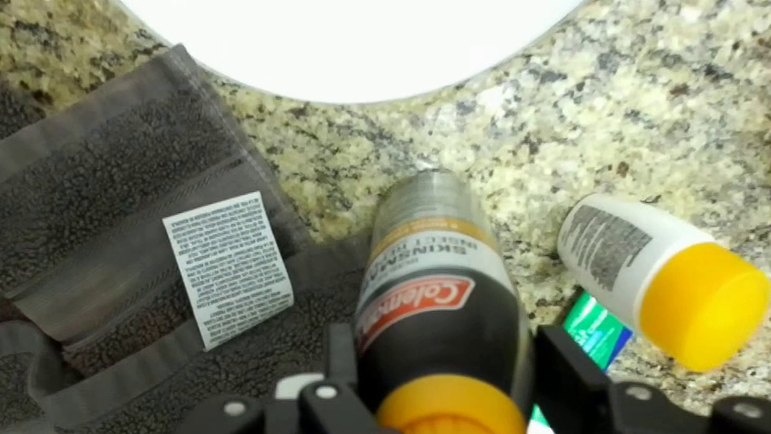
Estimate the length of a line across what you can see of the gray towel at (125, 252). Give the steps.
True span ≈ 10.6 cm
Edges: (49, 118), (170, 331)
Span in pixels = √((170 − 49)² + (331 − 118)²) = 245 px
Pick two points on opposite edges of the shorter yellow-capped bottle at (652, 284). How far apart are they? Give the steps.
True span ≈ 4.1 cm
Edges: (626, 323), (694, 226)
Span in pixels = √((694 − 626)² + (323 − 226)²) = 118 px
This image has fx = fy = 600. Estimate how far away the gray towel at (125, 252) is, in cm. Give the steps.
Distance = focal length × true span ÷ span in pixels = 600 × 10.6 ÷ 245 = 26.0 cm
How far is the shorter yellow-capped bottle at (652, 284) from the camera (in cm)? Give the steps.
Distance = focal length × true span ÷ span in pixels = 600 × 4.1 ÷ 118 = 20.8 cm
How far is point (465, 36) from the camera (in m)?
0.265
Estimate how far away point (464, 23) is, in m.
0.264
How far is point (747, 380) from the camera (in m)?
0.316
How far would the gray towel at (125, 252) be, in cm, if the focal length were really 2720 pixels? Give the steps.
Distance = focal length × true span ÷ span in pixels = 2720 × 10.6 ÷ 245 = 117.7 cm
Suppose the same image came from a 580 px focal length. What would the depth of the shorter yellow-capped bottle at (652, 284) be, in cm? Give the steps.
Distance = focal length × true span ÷ span in pixels = 580 × 4.1 ÷ 118 = 20.2 cm
